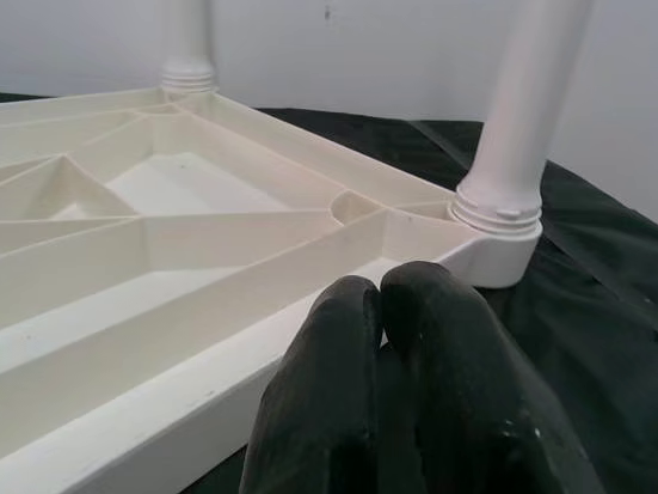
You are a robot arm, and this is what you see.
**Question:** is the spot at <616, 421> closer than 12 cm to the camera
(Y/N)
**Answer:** N

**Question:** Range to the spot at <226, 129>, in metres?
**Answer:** approximately 0.341 m

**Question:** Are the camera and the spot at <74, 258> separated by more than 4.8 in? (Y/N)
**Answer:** Y

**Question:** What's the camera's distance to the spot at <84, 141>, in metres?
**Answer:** approximately 0.307 m

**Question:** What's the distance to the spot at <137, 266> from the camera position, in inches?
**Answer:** approximately 9.0 in

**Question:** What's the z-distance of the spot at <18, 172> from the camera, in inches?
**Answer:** approximately 10.8 in

